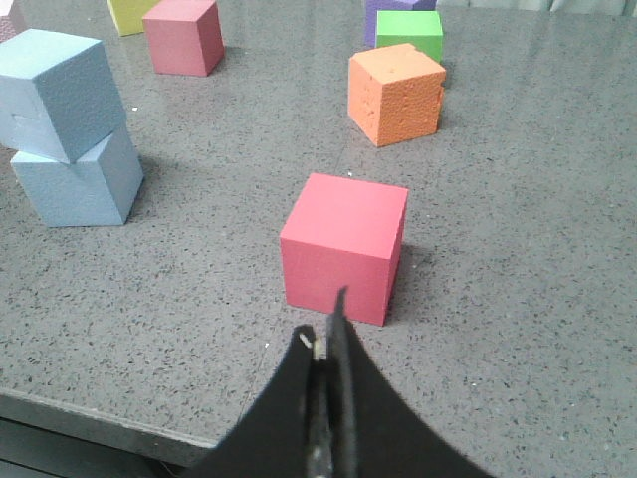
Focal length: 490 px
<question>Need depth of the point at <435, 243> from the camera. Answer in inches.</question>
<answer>13.5 inches</answer>
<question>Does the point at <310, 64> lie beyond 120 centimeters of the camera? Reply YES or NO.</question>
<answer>NO</answer>
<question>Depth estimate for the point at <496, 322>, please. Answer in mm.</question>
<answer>294 millimeters</answer>
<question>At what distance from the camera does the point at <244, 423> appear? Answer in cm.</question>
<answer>7.5 centimeters</answer>
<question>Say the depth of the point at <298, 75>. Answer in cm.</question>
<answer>53.6 centimeters</answer>
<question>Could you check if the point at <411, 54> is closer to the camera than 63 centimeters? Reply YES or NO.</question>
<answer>YES</answer>
